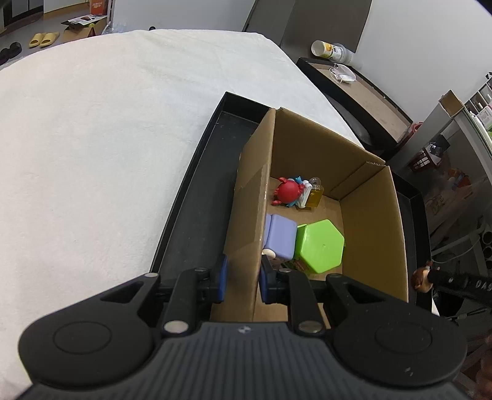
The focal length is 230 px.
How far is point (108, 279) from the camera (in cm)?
17.3
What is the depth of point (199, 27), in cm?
115.3
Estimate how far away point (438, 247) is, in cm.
54.5
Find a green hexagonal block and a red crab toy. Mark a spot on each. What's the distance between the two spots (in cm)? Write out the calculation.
Green hexagonal block: pixel (318, 250), depth ≈ 19.5 cm
Red crab toy: pixel (289, 190), depth ≈ 24.1 cm
Offset across the image ≈ 5.9 cm
Depth offset = 24.1 − 19.5 = 4.6 cm
Distance = √(offset across the image² + depth offset²) = √(5.9² + 4.6²) = 7.5 cm
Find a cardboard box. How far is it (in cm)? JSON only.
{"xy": [287, 145], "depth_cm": 22.6}
